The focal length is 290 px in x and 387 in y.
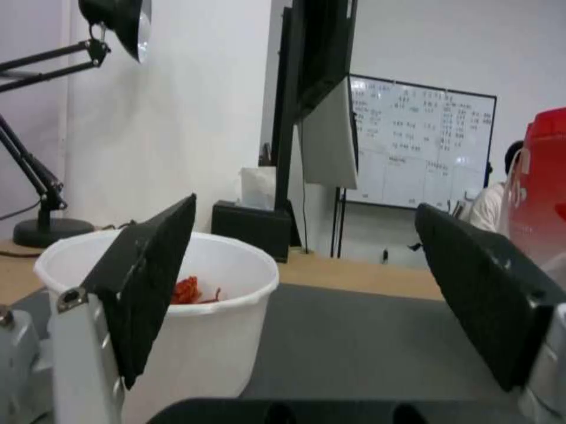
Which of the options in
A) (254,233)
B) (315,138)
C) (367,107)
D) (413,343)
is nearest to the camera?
(413,343)

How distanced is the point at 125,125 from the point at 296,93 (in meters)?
0.53

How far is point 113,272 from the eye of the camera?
0.08 metres

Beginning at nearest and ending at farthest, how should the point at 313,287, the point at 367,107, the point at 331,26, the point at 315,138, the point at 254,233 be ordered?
the point at 313,287 → the point at 254,233 → the point at 331,26 → the point at 315,138 → the point at 367,107

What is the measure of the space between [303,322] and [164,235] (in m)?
0.38

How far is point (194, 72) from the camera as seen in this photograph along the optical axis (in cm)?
81.4

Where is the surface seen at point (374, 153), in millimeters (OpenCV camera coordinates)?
(943, -449, 2947)

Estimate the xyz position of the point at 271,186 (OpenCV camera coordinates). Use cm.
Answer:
(-3.1, -4.9, 75.8)

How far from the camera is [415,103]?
9.549 feet

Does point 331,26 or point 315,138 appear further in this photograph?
point 315,138

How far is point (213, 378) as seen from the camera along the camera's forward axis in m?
0.25

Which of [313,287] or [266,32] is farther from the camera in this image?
[266,32]

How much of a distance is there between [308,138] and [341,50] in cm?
125.9

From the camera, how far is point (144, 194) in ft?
2.70

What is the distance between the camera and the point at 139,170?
81.8 cm

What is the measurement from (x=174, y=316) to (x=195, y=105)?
69.3 centimetres

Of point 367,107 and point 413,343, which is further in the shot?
point 367,107

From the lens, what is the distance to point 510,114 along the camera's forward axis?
304.2 cm

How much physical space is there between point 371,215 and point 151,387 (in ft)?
10.20

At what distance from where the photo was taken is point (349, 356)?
0.38m

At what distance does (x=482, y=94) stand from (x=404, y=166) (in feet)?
3.26

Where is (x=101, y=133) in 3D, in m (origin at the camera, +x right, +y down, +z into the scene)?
(-0.516, -0.166, 0.802)

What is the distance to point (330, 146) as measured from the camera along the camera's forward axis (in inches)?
76.37
